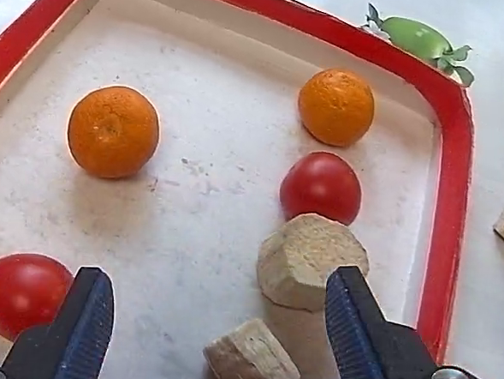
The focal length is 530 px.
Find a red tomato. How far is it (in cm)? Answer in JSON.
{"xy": [322, 182], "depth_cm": 19.9}
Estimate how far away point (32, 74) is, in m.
0.24
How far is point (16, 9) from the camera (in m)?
0.26
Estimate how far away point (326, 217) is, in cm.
19.8
